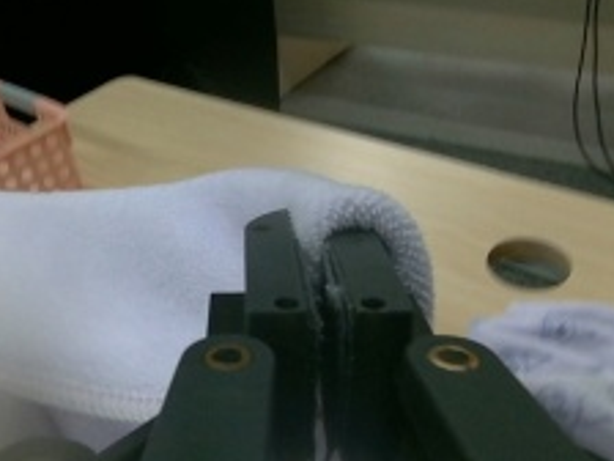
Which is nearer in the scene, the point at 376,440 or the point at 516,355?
the point at 376,440

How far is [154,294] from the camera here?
143mm

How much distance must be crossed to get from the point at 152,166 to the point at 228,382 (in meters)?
0.516

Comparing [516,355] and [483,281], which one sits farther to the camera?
[483,281]

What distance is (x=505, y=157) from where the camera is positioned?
159.0 centimetres

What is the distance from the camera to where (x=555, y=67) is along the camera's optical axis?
145.2 cm

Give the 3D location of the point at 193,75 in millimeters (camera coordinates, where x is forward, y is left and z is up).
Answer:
(1345, 262, 355)

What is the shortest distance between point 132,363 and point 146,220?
0.040 metres

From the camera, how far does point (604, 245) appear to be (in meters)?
0.398

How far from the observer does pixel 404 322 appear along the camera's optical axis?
0.258 feet

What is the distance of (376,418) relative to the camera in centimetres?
8.1

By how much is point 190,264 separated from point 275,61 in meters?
1.450

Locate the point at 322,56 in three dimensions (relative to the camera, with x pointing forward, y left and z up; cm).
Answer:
(212.4, -4.9, 61.9)

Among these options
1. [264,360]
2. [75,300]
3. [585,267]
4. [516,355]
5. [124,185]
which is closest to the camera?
[264,360]

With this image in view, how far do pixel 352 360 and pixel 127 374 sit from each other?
0.234ft

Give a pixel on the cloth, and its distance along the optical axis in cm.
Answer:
(12, 278), 15.9 cm

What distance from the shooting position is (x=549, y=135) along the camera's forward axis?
64.42 inches

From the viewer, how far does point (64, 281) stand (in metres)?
0.156
